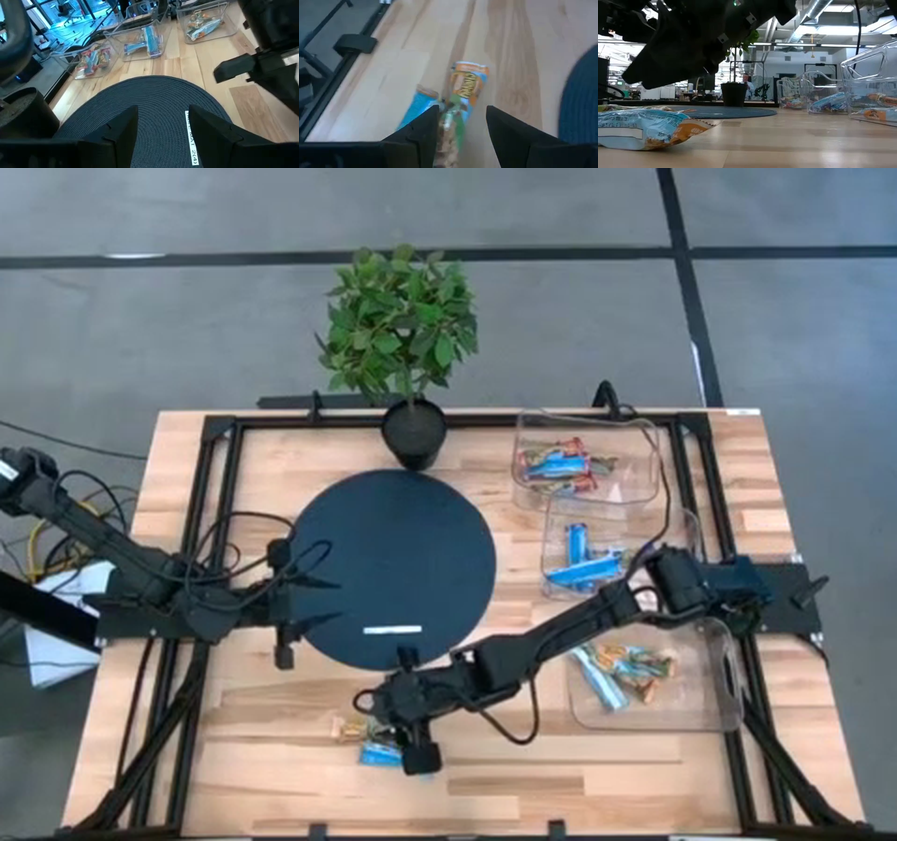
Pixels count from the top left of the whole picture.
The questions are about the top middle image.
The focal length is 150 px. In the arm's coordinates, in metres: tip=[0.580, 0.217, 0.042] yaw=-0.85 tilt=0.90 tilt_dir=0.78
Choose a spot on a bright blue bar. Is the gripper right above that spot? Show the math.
Bright blue bar: at (416, 109)
Where the gripper would land: (463, 122)
Error right in the image ≈ -0.044 m
Error up in the image ≈ 0.015 m
Image right, in the arm's axes = (cos(yaw), sin(yaw)) = (cos(-0.85), sin(-0.85)) = (0.660, -0.751)
Image up, in the arm's axes = (-sin(yaw), cos(yaw)) = (0.751, 0.660)
Move = error right × image right + error up × image up = -0.044 × (0.660, -0.751) + 0.015 × (0.751, 0.660) = (-0.018, 0.043) m
Target = tip + move = (0.580, 0.217) + (-0.018, 0.043) = (0.562, 0.260) m
Length of the move = √((-0.018)² + 0.043²) = 0.047 m
Lined up (within 0.02 m)? 0.047 ≥ 0.02, so no
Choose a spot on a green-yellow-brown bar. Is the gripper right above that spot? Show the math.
Green-yellow-brown bar: at (463, 95)
Where the gripper would land: (463, 122)
Error right in the image ≈ 0.001 m
Error up in the image ≈ 0.024 m
Image right, in the arm's axes = (cos(yaw), sin(yaw)) = (cos(-0.85), sin(-0.85)) = (0.660, -0.751)
Image up, in the arm's axes = (-sin(yaw), cos(yaw)) = (0.751, 0.660)
Move = error right × image right + error up × image up = 0.001 × (0.660, -0.751) + 0.024 × (0.751, 0.660) = (0.019, 0.015) m
Target = tip + move = (0.580, 0.217) + (0.019, 0.015) = (0.599, 0.232) m
Length of the move = √(0.019² + 0.015²) = 0.024 m
Lined up (within 0.02 m)? 0.024 ≥ 0.02, so no
